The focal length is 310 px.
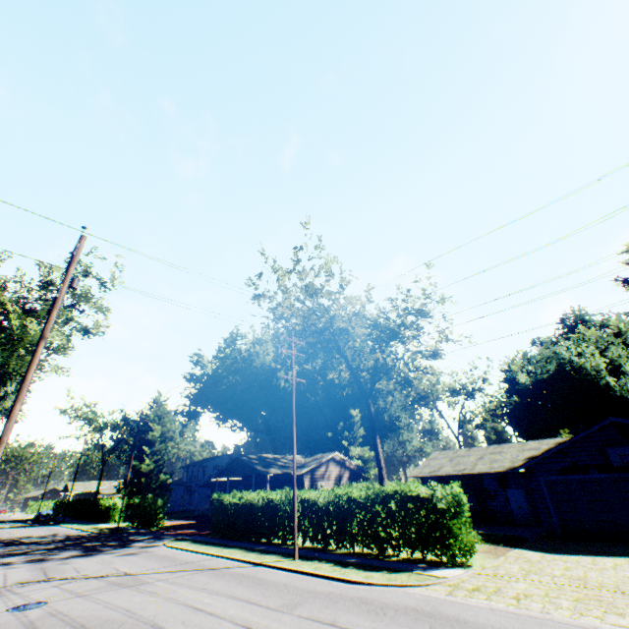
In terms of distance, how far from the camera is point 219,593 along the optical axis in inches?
436

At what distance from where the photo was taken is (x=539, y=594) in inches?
364

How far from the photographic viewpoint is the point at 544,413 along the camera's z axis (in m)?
49.8

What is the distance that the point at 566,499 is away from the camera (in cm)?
1794

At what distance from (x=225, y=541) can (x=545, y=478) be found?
20991mm

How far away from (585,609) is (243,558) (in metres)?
13.9

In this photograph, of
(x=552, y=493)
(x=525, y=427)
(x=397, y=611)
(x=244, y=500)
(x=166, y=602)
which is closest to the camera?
(x=397, y=611)

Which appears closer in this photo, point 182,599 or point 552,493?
point 182,599

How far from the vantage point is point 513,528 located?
69.8 ft

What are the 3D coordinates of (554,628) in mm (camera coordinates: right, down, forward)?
(5554, 7258, 7270)

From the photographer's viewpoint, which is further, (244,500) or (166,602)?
(244,500)

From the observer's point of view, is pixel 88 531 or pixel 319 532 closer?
pixel 319 532

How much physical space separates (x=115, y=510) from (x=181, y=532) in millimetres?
19177

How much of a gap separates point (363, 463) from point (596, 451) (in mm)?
41890

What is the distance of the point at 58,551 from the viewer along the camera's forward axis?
70.3 feet

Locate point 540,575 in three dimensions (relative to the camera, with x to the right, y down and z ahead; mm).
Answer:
(8024, 9282, 11188)

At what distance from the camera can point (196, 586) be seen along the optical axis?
39.5 feet

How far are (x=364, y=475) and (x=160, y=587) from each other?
47537 millimetres

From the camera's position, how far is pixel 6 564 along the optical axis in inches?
715

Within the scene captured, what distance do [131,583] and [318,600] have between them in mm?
8483

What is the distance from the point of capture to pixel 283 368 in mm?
57188

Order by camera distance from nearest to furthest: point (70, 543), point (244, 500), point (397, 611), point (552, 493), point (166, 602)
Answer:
point (397, 611)
point (166, 602)
point (552, 493)
point (244, 500)
point (70, 543)

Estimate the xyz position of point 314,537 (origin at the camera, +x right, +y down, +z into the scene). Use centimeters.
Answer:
(3, 1260, 1780)
